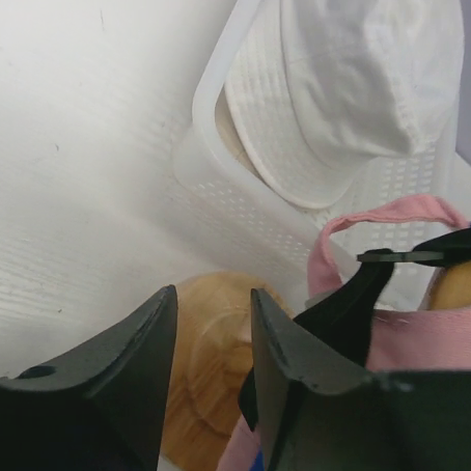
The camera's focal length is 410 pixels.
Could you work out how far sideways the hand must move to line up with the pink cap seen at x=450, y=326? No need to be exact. right: 0.08 meters
